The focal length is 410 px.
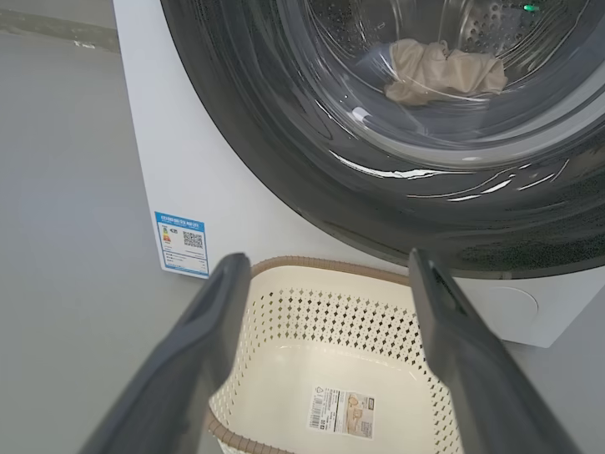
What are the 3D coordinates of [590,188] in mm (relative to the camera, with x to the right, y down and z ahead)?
(257, -34, 338)

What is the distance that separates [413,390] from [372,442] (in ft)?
0.29

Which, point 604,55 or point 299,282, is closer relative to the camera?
point 604,55

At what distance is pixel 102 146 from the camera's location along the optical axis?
0.83 m

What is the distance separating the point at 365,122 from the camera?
40.1 centimetres

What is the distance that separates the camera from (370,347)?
1.865 feet

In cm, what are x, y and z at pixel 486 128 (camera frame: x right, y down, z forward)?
(18.6, -10.0, 39.0)

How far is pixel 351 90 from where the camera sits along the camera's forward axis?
41.4cm

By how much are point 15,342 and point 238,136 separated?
40.1 centimetres

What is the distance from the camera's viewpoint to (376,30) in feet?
1.37

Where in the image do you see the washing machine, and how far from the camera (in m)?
[168,151], 0.474 m

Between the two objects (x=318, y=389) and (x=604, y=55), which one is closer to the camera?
(x=604, y=55)

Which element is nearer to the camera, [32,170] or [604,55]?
[604,55]

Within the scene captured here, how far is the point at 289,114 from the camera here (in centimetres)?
38.1

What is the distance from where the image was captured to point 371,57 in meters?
0.44

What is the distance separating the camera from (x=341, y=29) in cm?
40.7

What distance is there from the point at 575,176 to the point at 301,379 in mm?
397

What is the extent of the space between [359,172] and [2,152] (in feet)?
2.42
